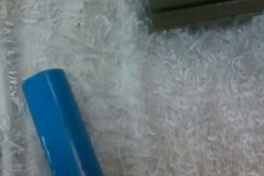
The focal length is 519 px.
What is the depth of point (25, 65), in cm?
21.5
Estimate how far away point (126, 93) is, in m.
0.205
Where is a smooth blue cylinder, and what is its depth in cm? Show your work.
Pixel: (69, 156)
Edge pixels: (48, 163), (93, 147)
Apparent size = sqrt((93 - 48)^2 + (163 - 147)^2) = 48 px
True size ≈ 1.8 cm
Distance from the camera = focal length * true size / apparent size = 519 * 1.8 / 48 = 19.5 cm
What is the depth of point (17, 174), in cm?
20.3
